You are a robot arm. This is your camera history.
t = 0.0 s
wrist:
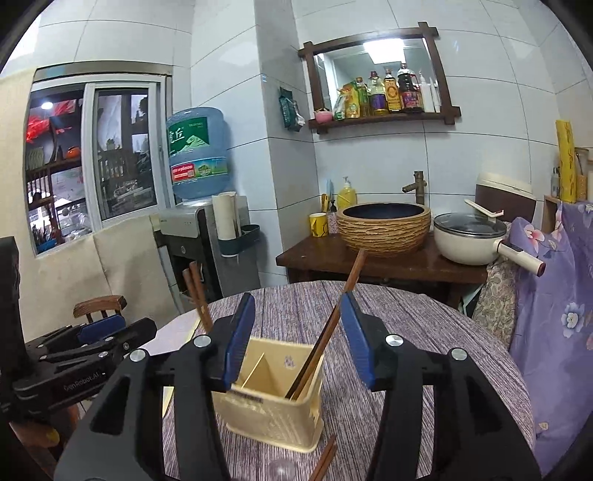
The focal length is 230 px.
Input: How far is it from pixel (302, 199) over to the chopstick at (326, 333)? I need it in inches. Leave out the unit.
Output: 36.7
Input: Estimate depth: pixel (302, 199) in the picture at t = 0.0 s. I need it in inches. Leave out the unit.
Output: 42.6
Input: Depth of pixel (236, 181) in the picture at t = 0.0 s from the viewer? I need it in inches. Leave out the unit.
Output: 38.6
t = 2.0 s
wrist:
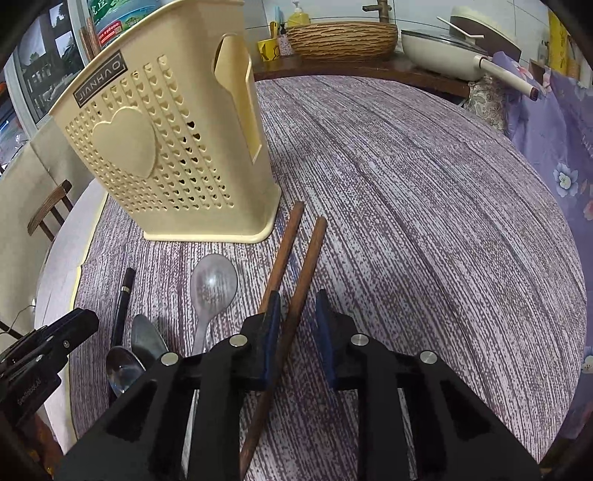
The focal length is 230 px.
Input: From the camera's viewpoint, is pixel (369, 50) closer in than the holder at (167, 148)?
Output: nope
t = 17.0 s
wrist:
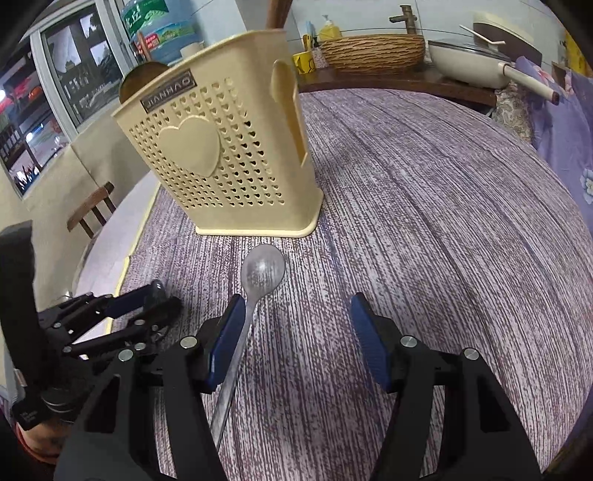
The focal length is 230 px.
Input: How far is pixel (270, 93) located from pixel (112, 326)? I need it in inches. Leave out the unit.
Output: 10.4
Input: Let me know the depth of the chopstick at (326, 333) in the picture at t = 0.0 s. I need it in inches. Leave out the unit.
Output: 7.5
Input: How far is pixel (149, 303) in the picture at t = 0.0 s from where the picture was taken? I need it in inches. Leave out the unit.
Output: 34.6
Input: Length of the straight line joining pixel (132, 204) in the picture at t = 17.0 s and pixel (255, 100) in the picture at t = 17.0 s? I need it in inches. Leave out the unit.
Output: 15.1
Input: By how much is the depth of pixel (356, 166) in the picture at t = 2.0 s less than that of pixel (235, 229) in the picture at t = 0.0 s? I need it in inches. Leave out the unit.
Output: 24.3
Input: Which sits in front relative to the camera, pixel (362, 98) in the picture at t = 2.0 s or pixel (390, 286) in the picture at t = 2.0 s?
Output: pixel (390, 286) in the picture at t = 2.0 s
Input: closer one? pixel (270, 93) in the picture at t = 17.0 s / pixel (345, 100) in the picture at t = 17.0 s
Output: pixel (270, 93) in the picture at t = 17.0 s
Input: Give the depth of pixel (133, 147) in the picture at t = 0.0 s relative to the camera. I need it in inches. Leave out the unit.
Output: 33.1
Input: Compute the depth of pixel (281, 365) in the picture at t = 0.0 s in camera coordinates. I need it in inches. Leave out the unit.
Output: 8.9
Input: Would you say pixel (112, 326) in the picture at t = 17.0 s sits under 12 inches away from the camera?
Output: yep
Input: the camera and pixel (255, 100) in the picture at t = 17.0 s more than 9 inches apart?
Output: nope
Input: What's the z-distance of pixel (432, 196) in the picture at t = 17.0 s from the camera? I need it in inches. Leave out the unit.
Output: 7.1
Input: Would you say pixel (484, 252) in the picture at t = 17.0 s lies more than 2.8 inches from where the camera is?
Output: yep
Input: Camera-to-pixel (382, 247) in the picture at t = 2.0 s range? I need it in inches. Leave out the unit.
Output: 5.7
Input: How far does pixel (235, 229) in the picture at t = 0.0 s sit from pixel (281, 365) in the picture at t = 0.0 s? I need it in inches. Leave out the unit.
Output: 25.4
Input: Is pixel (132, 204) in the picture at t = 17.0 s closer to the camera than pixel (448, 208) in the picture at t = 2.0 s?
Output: nope
